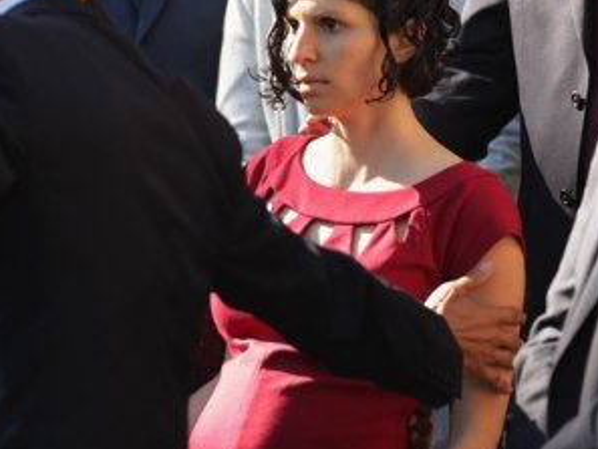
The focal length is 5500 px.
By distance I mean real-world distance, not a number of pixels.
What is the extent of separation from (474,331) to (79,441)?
169cm

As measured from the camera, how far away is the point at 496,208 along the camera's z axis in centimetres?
789

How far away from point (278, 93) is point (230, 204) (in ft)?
5.82

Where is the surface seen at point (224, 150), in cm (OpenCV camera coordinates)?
(-9, -9, 650)

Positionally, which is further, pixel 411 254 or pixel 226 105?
pixel 226 105

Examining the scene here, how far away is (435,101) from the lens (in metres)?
8.91

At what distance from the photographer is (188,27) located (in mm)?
9954

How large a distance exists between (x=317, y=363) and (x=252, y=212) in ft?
3.99

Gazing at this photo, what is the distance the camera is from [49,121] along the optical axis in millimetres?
6024

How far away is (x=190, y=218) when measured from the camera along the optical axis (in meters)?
6.32

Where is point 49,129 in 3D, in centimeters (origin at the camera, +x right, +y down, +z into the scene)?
(-27, -10, 602)

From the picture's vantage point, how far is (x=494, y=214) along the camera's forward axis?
310 inches

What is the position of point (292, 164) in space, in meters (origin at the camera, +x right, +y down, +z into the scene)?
(-0.01, -0.09, 8.20)

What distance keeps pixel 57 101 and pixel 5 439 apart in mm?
376

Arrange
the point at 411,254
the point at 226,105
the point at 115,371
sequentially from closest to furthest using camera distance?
the point at 115,371 < the point at 411,254 < the point at 226,105

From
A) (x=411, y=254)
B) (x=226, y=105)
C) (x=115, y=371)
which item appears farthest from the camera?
(x=226, y=105)

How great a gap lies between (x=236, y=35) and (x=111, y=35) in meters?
3.07

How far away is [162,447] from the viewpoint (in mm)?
6219

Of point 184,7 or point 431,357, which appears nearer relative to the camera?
point 431,357

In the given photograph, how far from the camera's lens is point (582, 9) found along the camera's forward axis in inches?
344

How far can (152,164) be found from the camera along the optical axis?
622 centimetres

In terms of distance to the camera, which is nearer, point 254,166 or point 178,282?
point 178,282

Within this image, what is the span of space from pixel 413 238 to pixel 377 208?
11 cm
